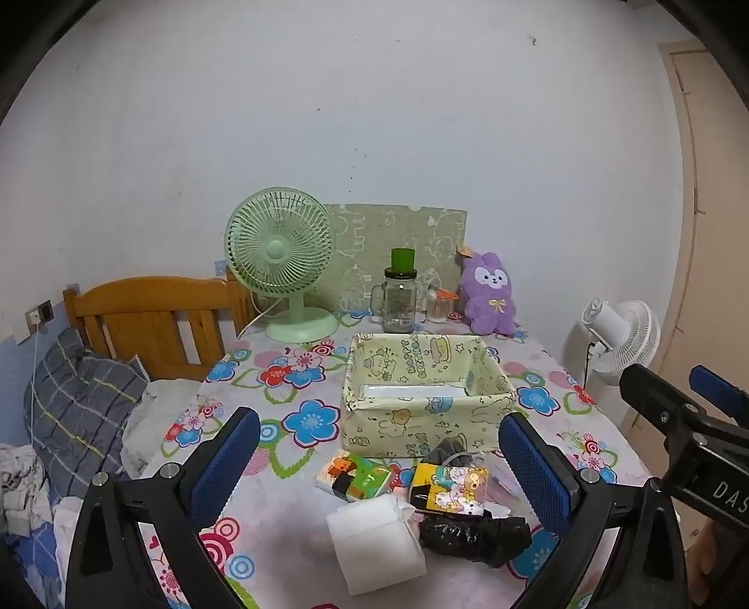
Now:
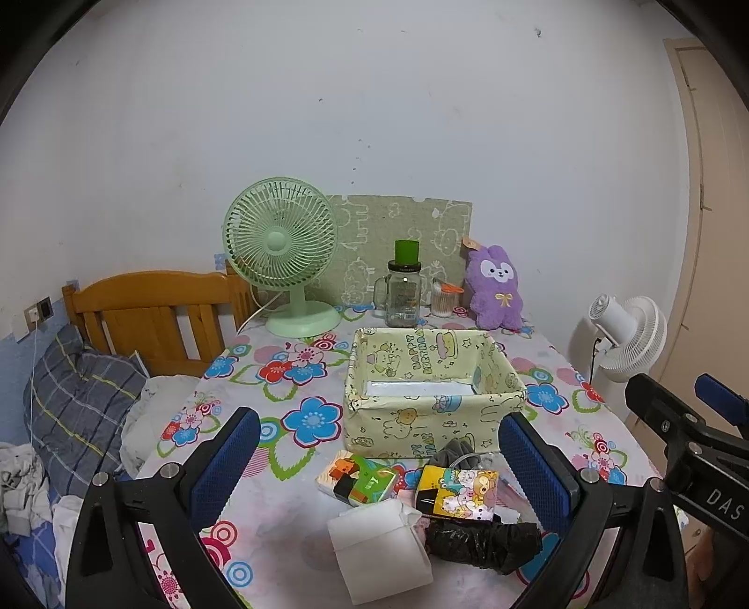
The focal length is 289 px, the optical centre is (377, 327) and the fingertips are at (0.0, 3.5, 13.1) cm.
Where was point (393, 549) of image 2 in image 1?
[388, 542]
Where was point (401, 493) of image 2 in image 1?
[396, 490]
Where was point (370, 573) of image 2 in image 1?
[367, 564]
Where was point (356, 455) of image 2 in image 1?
[353, 454]
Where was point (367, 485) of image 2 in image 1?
[364, 482]
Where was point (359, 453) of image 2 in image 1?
[356, 452]
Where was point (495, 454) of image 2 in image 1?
[487, 453]
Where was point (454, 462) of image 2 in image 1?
[446, 460]
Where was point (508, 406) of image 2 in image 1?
[497, 407]
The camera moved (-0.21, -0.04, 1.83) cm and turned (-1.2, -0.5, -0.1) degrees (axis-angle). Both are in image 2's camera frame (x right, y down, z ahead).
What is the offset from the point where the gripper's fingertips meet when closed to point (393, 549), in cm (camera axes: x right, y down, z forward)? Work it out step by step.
In image 1: (388, 542)
Lens distortion: too large to triangulate
Estimated depth ≈ 18.6 cm
Right of the camera ≈ 1.2 cm
Down from the camera ≈ 18.3 cm
From the fingertips = (right, down, depth) - fingertips = (1.2, 18.3, 18.6) - (0.0, 3.5, 13.1) = (1.2, 14.8, 5.5) cm
Between the fingers? no
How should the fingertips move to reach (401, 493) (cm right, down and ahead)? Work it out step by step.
In image 1: (396, 490)
Lens distortion: large, but it mostly cancels out here
With the camera's turn undone = (396, 490) rotated by (1.2, 0.5, 0.1) degrees = (398, 482)
Parallax in y = 482 - 493 = -11 px
Pixels from centre = 482 - 327 = 155 px
Depth = (focal length · move down - pixels from centre · move ahead) / parallax = (289 · (-0.04) - 155 · 1.83) / (-11) = (-11.56 - 283.65) / (-11) = -295.21 / (-11) = 26.8 cm
Right of the camera ≈ 2.5 cm
Down from the camera ≈ 17.5 cm
From the fingertips = (right, down, depth) - fingertips = (2.5, 17.5, 26.8) - (0.0, 3.5, 13.1) = (2.5, 14.0, 13.7) cm
Between the fingers? no
